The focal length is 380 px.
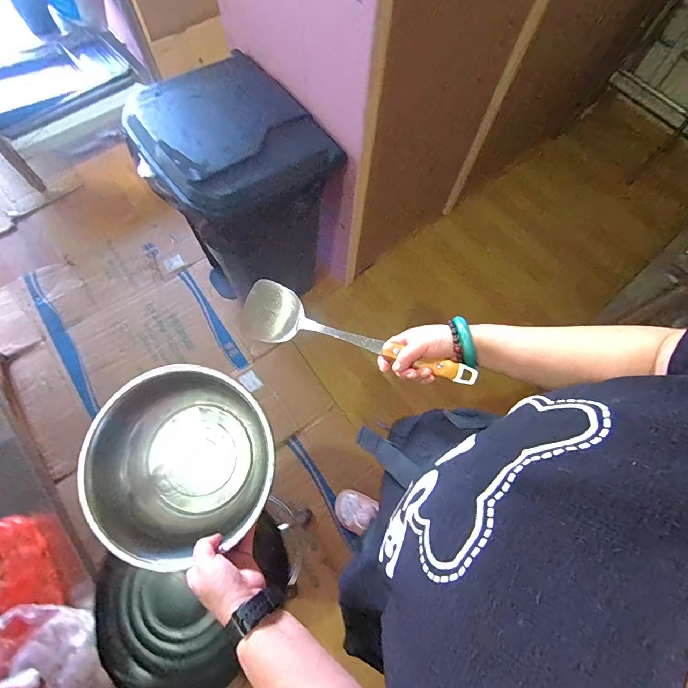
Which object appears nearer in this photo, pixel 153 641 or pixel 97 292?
pixel 153 641

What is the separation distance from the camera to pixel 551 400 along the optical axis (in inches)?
11.38

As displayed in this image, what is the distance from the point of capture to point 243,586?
390 mm

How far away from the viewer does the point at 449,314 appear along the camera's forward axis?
63.67 inches

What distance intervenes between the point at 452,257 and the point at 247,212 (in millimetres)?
984

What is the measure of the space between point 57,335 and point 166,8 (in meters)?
1.546

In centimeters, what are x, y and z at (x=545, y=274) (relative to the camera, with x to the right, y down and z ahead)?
(84.0, -29.0, 157.0)

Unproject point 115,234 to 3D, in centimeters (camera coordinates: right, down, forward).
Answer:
(-95.1, -45.4, 156.4)

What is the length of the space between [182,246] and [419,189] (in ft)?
3.315

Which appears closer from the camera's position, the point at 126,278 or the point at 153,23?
the point at 126,278

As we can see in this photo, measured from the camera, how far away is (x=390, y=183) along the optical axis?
144.9cm

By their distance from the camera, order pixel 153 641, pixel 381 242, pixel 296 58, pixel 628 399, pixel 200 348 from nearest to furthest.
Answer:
1. pixel 628 399
2. pixel 153 641
3. pixel 296 58
4. pixel 200 348
5. pixel 381 242

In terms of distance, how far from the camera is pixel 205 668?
596 mm

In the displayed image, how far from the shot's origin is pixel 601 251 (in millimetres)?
1515

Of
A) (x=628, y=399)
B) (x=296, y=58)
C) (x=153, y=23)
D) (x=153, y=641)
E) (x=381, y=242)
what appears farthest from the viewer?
(x=153, y=23)

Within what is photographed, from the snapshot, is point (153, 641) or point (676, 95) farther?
point (676, 95)

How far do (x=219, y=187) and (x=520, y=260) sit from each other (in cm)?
124.8

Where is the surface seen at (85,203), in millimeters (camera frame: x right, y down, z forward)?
(-1119, -610, 1630)

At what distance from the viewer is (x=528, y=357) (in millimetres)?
432

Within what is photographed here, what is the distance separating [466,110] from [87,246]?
154.1 centimetres

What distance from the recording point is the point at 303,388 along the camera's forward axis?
1.361m

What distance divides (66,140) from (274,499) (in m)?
1.694

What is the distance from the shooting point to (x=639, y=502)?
217 millimetres
